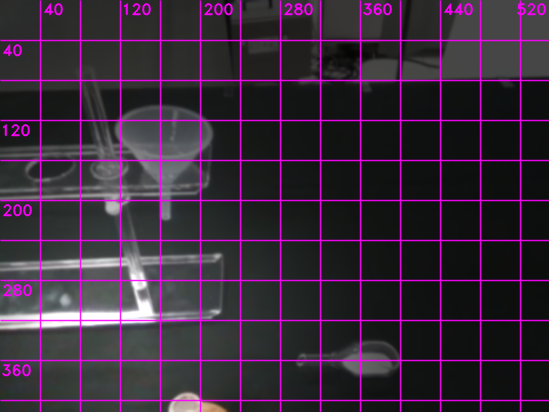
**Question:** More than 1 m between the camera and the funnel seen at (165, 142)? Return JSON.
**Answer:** {"estimate": false}

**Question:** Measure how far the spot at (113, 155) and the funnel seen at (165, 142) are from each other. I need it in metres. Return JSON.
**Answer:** {"estimate_m": 0.051}

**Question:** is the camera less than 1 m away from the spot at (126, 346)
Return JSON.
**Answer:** {"estimate": true}

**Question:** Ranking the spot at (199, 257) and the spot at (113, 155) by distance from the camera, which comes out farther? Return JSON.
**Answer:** {"estimate": "spot at (199, 257)"}

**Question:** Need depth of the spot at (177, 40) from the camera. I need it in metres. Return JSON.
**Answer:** {"estimate_m": 1.841}

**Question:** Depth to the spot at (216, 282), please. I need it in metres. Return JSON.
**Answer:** {"estimate_m": 0.646}

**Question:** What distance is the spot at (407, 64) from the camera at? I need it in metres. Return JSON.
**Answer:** {"estimate_m": 2.277}

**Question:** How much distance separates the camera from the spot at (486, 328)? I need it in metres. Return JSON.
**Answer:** {"estimate_m": 0.599}

